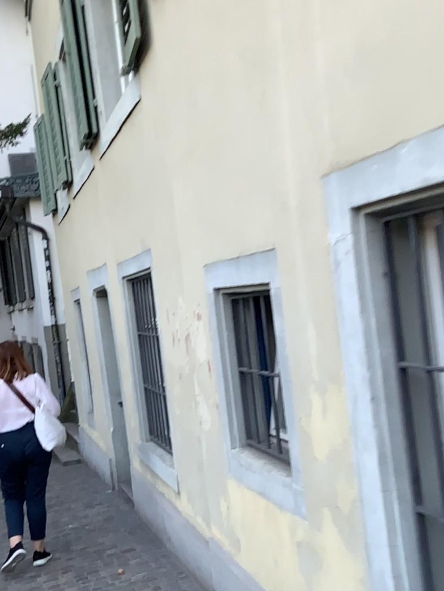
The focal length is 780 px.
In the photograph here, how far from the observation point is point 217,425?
4003 millimetres

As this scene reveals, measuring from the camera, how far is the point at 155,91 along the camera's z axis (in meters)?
4.46

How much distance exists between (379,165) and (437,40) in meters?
0.39

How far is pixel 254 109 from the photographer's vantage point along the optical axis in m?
2.92

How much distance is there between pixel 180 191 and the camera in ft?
13.4

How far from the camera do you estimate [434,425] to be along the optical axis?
2210 mm

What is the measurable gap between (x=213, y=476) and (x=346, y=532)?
67.5 inches

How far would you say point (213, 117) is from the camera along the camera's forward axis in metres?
3.41

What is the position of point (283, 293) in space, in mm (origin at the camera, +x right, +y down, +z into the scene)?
(222, -7, 2814)

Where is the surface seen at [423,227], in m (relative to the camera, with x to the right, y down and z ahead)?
(0.57, -0.19, 2.21)

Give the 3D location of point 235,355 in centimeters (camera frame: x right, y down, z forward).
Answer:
(7, 29, 374)

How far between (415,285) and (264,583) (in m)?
1.84

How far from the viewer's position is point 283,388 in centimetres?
297

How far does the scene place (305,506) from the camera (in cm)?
286

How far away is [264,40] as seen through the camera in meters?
2.74
